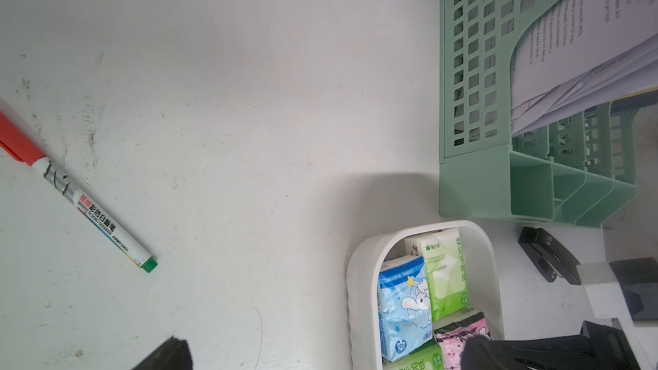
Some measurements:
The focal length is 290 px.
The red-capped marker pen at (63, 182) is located 21.7 centimetres from the end effector's fingertips.
